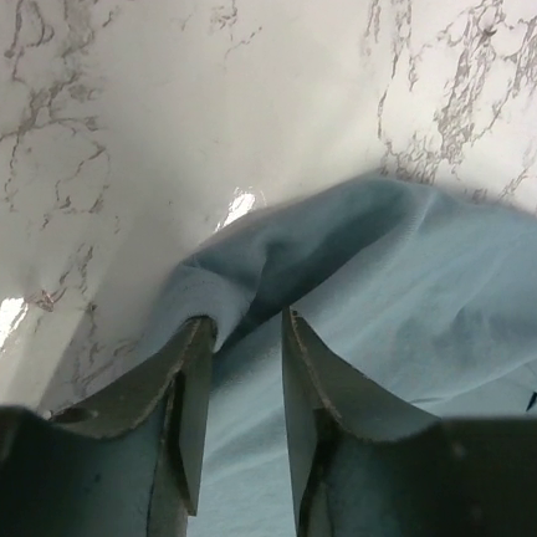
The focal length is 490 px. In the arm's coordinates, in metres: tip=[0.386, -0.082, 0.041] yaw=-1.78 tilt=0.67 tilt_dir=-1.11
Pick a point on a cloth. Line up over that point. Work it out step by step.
Cloth: at (472, 307)
Spot straight below the gripper: (218, 299)
Gap right in the image ≈ 0.165 m
Gap up in the image ≈ -0.065 m
Image right, in the arm's axes = (cos(yaw), sin(yaw)) = (cos(-1.78), sin(-1.78)) = (-0.208, -0.978)
Image up, in the arm's axes = (-sin(yaw), cos(yaw)) = (0.978, -0.208)
Move = gap right × image right + gap up × image up = 0.165 × (-0.208, -0.978) + (-0.065) × (0.978, -0.208) = (-0.098, -0.148) m
New position = tip + move = (0.386, -0.082) + (-0.098, -0.148) = (0.288, -0.230) m
Length of the move = √((-0.098)² + (-0.148)²) = 0.178 m
Lined up to begin with (within 0.02 m)? 0.178 ≥ 0.02, so no
